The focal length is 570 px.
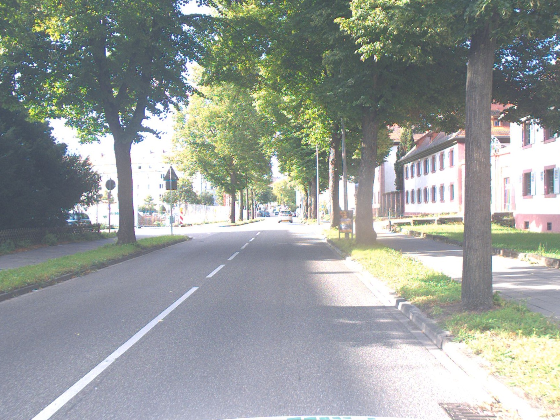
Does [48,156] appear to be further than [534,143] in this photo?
No

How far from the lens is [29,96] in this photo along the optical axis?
2156 centimetres

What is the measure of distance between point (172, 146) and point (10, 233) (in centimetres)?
3605

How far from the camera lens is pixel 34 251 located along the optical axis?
20.1 metres

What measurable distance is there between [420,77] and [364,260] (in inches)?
340

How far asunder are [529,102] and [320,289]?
33.2ft

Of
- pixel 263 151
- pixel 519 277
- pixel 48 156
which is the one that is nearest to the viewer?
pixel 519 277

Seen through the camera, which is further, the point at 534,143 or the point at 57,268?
the point at 534,143

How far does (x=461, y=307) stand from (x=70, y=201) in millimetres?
23177

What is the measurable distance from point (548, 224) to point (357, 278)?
24.0 m

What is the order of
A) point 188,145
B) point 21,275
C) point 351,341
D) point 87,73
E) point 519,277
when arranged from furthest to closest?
point 188,145 → point 87,73 → point 21,275 → point 519,277 → point 351,341

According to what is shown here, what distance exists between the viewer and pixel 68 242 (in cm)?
2480

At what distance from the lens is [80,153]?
93.9ft

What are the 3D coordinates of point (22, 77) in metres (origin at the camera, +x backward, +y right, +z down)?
(-20.21, -9.05, -4.44)

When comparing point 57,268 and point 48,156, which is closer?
point 57,268

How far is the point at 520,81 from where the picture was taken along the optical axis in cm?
1735

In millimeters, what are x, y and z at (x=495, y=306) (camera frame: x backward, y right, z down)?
(-7216, 2781, 1188)

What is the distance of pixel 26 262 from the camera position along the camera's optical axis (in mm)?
16388

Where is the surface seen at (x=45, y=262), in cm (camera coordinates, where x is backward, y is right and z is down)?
(-1667, -679, 145)

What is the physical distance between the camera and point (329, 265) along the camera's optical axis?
1499 centimetres

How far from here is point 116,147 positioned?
67.7ft

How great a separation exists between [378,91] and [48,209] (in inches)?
655

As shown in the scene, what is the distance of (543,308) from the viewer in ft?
25.2
